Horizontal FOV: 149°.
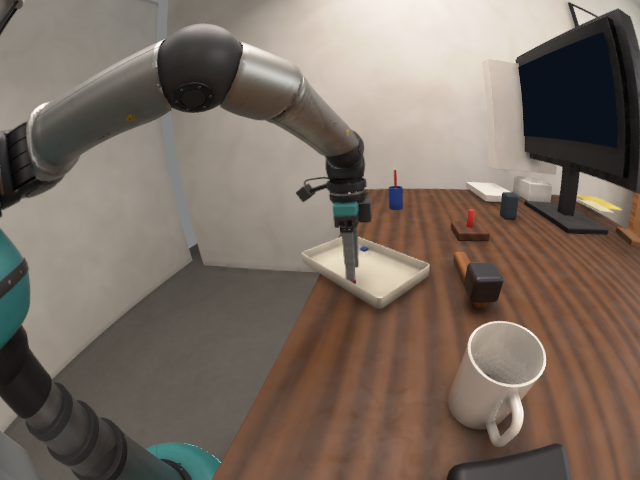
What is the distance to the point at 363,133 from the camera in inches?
60.28

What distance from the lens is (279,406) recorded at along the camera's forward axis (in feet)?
0.828

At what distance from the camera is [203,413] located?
882 millimetres

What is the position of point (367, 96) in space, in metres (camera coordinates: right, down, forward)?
(0.313, -0.947, 1.420)

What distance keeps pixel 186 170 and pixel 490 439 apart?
2487mm

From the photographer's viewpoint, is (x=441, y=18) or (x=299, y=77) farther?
(x=441, y=18)

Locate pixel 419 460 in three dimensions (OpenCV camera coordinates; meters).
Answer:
(0.101, 0.224, 0.164)

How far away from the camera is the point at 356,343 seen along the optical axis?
343 millimetres

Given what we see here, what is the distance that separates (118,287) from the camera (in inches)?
62.84

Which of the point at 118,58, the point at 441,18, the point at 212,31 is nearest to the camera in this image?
the point at 212,31

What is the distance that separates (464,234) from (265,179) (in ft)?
5.126

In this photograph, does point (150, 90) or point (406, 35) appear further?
point (406, 35)

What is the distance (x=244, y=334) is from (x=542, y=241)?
1.567 meters

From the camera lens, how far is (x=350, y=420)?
0.227 m

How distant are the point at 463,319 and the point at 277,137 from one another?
169.9 centimetres

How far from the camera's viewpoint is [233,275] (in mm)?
2154

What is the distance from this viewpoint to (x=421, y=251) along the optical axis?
23.17 inches

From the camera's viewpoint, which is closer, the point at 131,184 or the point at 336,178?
the point at 336,178

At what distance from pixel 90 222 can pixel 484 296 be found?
2.310 metres

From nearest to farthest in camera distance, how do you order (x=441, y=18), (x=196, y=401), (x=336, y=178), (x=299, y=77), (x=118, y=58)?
(x=299, y=77) < (x=336, y=178) < (x=196, y=401) < (x=441, y=18) < (x=118, y=58)

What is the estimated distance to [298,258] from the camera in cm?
205.9

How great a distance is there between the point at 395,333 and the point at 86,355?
7.056 feet

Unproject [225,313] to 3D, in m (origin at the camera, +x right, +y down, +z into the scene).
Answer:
(-0.680, 0.529, 1.634)
